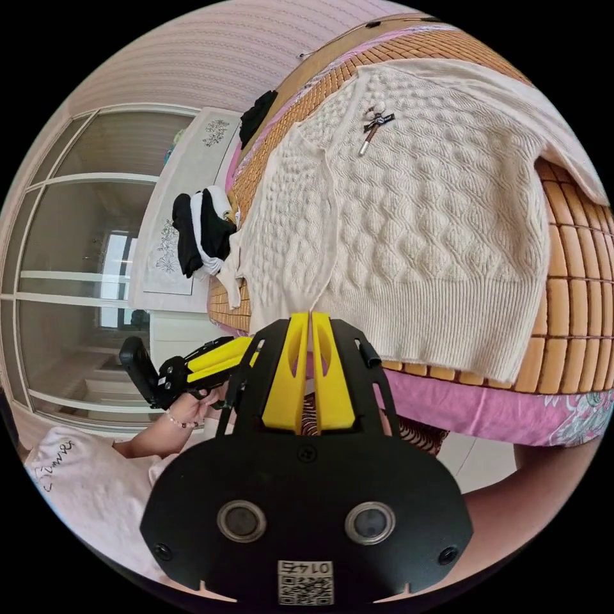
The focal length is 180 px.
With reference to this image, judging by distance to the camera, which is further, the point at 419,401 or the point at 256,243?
the point at 256,243

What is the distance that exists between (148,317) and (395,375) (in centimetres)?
163.0

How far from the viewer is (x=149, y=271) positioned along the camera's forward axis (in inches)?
38.34

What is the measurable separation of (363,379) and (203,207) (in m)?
0.896

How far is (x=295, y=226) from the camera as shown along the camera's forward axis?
321mm

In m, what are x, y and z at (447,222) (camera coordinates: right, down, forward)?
(0.132, -0.086, 0.127)

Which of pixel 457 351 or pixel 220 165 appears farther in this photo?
pixel 220 165

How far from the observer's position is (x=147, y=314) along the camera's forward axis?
3.549 ft

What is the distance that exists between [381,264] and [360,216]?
77 millimetres

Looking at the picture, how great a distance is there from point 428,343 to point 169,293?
1.468 m

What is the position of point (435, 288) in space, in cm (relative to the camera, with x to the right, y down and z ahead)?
(11.7, -2.3, 14.0)

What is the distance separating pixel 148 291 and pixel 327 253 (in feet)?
4.559

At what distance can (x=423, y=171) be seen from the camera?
13.7cm

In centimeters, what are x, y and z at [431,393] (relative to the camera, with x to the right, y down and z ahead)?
(12.3, 7.9, 14.4)

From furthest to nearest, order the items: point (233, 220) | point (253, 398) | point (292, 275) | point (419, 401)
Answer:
point (233, 220)
point (292, 275)
point (419, 401)
point (253, 398)

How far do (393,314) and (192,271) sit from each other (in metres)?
0.840

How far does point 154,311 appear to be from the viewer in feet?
3.629

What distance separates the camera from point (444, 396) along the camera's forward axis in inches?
5.27

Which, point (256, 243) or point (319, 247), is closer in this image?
point (319, 247)

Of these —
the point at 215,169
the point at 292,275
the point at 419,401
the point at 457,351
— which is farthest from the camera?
the point at 215,169

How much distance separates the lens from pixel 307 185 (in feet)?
0.992

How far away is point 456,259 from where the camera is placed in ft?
0.405

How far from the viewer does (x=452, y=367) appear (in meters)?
0.123
